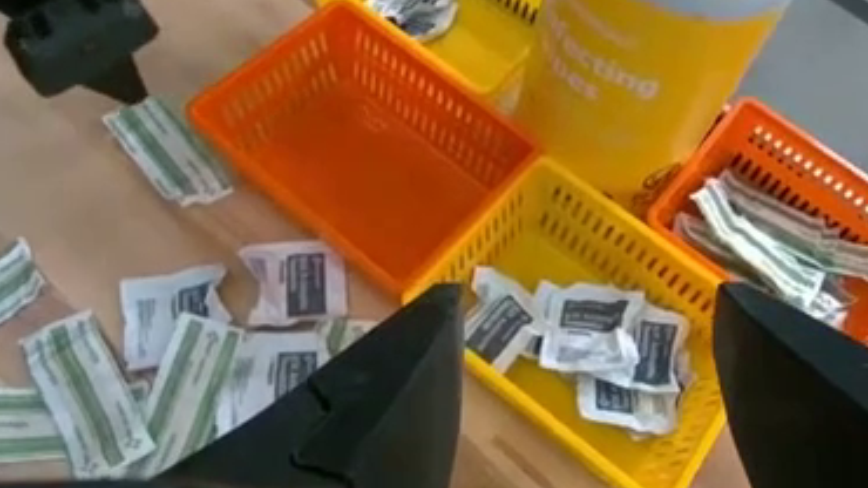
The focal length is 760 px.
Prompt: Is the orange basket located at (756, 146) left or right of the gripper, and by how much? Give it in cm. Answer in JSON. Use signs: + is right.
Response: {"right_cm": 12.6}

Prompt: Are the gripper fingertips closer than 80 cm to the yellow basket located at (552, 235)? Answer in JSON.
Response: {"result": true}

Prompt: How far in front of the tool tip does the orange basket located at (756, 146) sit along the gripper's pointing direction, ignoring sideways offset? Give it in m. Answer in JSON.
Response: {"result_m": 0.342}

